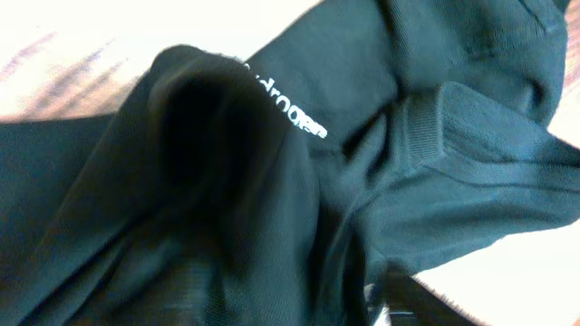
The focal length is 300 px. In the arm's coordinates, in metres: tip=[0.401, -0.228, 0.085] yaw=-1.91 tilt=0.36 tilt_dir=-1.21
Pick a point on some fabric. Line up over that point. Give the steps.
Fabric: pixel (198, 213)
Spot straight below the gripper: (275, 240)
Offset right in the image ~ -0.029 m
Offset up in the image ~ 0.005 m
Image right, in the arm's axes = (cos(yaw), sin(yaw)) = (cos(-1.91), sin(-1.91)) = (-0.333, -0.943)
Image up, in the arm's axes = (-sin(yaw), cos(yaw)) = (0.943, -0.333)
Move = offset right * image right + offset up * image up = -0.029 * (-0.333, -0.943) + 0.005 * (0.943, -0.333) = (0.014, 0.026) m
Goal = tip + move = (0.401, -0.228) + (0.014, 0.026) = (0.415, -0.202) m
Distance to move = sqrt(0.014**2 + 0.026**2) = 0.030 m
Lined up to begin with (within 0.02 m)? 0.030 >= 0.02, so no
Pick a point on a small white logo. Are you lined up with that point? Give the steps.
Small white logo: pixel (303, 121)
Spot straight below the gripper: (275, 240)
Offset right in the image ~ 0.025 m
Offset up in the image ~ 0.041 m
Image right, in the arm's axes = (cos(yaw), sin(yaw)) = (cos(-1.91), sin(-1.91)) = (-0.333, -0.943)
Image up, in the arm's axes = (-sin(yaw), cos(yaw)) = (0.943, -0.333)
Move = offset right * image right + offset up * image up = 0.025 * (-0.333, -0.943) + 0.041 * (0.943, -0.333) = (0.030, -0.037) m
Goal = tip + move = (0.401, -0.228) + (0.030, -0.037) = (0.431, -0.265) m
Distance to move = sqrt(0.030**2 + (-0.037)**2) = 0.048 m
Lined up (within 0.02 m)? 0.048 >= 0.02, so no
